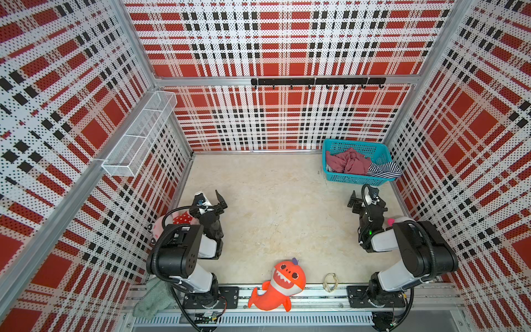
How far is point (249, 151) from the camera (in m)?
1.288
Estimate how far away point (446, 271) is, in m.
0.455
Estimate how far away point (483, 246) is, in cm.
66.1
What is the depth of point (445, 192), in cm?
80.8
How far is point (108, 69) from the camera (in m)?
0.685
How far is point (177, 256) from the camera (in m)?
0.458
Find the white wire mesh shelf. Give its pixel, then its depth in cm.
(126, 159), 69.8 cm
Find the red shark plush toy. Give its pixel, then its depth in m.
(290, 273), 0.722 m
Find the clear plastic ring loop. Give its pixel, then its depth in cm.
(331, 273), 79.7 cm
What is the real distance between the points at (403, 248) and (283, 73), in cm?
80.5
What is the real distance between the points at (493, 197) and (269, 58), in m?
0.928
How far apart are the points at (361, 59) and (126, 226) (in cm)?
115.2
